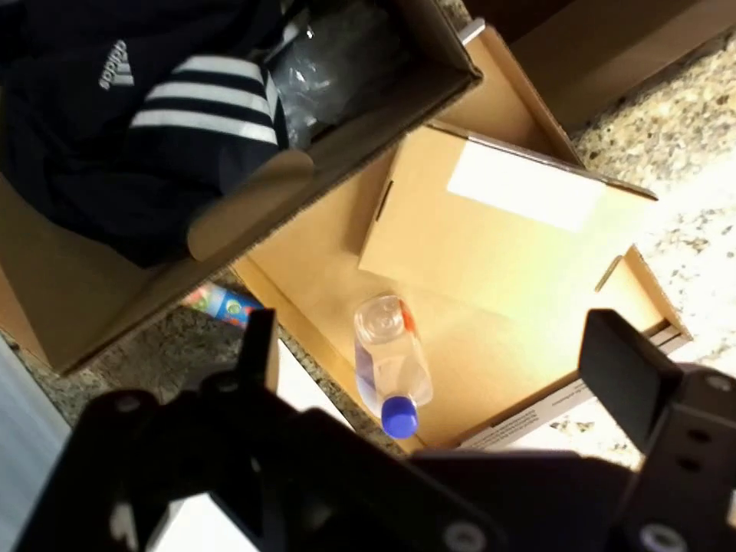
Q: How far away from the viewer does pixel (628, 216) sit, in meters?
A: About 0.523 m
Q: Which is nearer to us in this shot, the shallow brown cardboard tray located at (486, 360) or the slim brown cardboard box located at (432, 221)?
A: The slim brown cardboard box
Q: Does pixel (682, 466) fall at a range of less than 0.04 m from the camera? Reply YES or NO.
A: NO
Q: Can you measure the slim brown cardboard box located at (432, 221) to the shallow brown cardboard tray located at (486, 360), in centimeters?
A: About 20.5 cm
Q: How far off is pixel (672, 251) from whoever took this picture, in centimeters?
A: About 61.6 cm
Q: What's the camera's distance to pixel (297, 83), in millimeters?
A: About 429 mm
